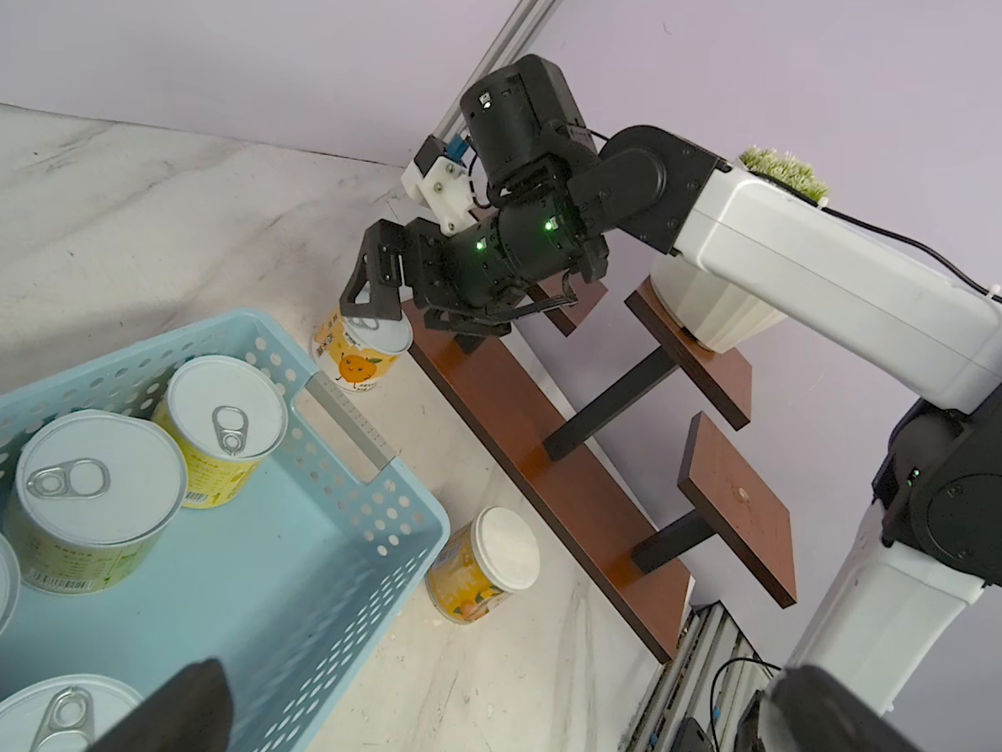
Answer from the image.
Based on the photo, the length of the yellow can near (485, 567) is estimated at 9cm.
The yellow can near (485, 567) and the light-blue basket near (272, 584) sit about 15cm from each other.
